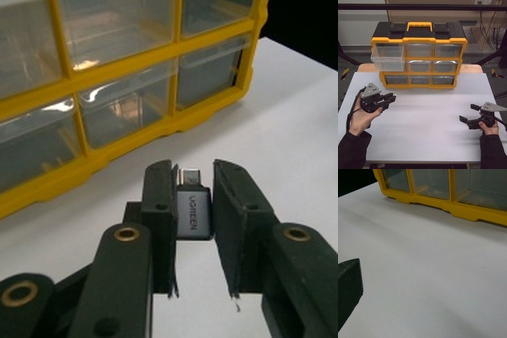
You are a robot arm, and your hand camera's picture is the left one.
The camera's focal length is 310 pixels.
Pixel x=55, y=107 appears at a camera distance of 26.1 cm.
The depth of pixel x=324, y=171 is 37.1 cm.
The distance separating pixel x=87, y=96 and pixel x=55, y=107 is roughly 3.1 cm.
